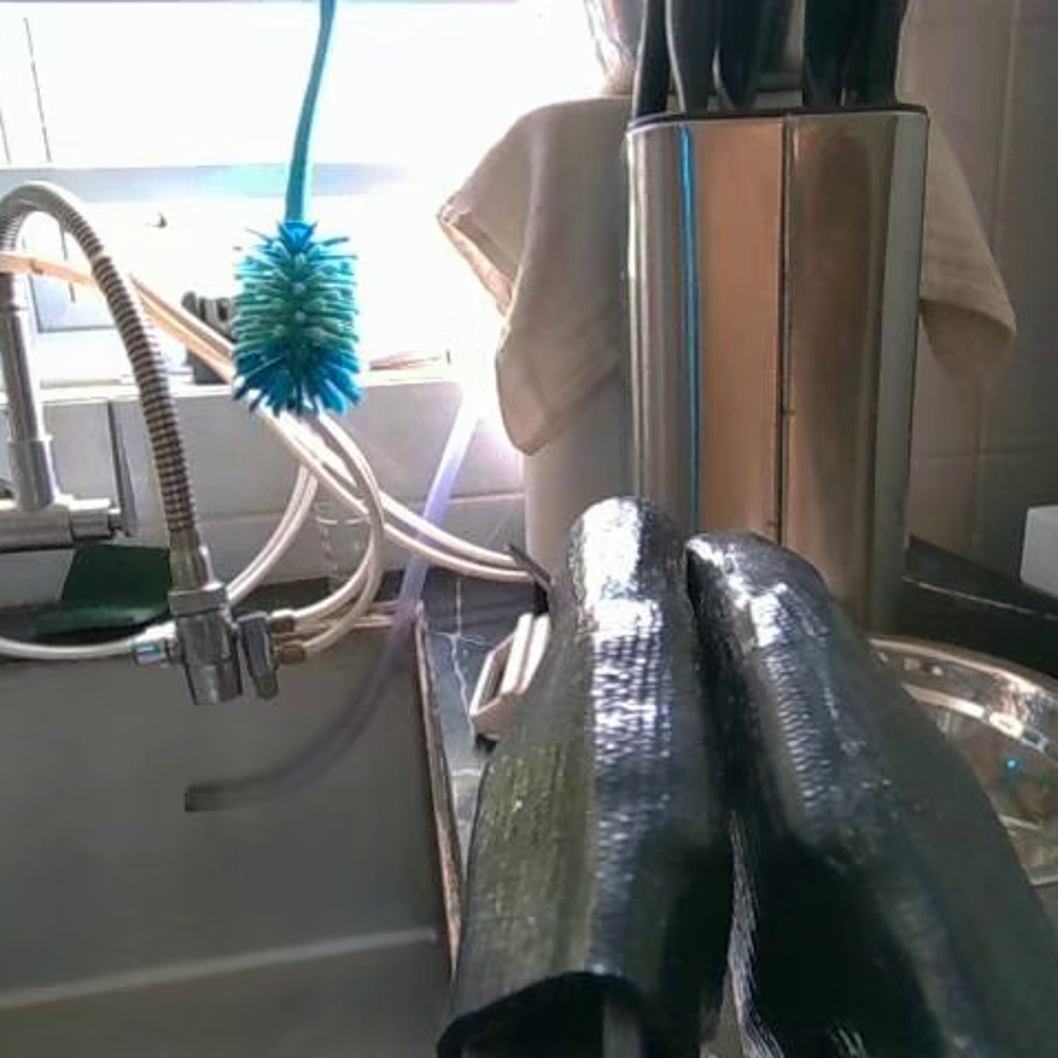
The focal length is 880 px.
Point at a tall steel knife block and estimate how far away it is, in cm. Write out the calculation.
Location: (776, 221)
Edges: (631, 369), (913, 369)
Span in pixels = 913 - 631 = 282 px
True span ≈ 10.7 cm
Depth = focal length * true span / span in pixels = 880 * 10.7 / 282 = 33.4 cm
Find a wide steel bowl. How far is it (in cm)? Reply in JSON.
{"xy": [1056, 759], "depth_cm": 25.6}
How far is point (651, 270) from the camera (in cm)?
33.3
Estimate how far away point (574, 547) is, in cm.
8.6
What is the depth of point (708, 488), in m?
0.338
